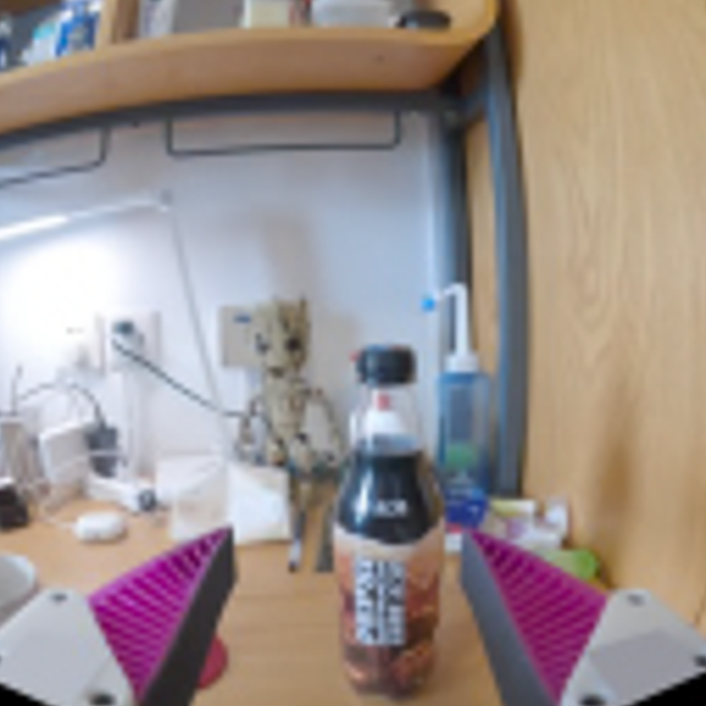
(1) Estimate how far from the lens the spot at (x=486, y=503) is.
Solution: 532 mm.
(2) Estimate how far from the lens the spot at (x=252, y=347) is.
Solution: 659 mm.
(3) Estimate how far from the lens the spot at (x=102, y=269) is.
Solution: 665 mm.
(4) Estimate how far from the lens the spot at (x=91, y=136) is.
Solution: 606 mm.
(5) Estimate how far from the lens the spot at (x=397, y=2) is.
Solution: 638 mm.
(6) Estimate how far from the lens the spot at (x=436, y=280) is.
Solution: 731 mm.
